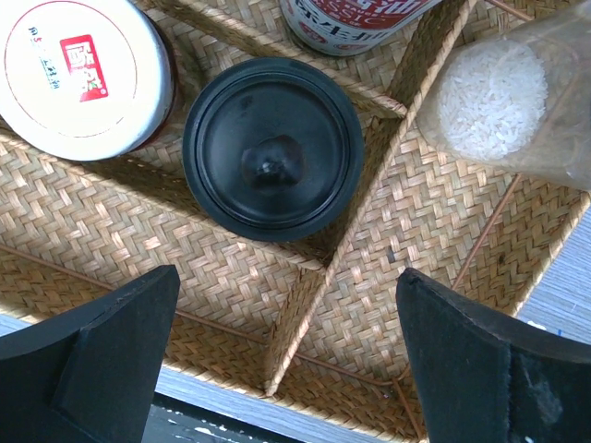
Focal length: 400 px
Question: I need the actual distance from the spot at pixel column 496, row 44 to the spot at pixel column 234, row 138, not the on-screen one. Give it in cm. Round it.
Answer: ~12 centimetres

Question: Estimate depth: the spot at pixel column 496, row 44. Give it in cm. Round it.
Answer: ~17 centimetres

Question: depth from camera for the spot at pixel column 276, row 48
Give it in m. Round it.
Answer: ~0.17 metres

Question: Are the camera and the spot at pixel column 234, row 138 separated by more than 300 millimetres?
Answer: No

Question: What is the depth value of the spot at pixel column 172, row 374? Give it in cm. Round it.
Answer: ~28 centimetres

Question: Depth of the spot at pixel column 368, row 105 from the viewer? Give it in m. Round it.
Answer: ~0.20 metres

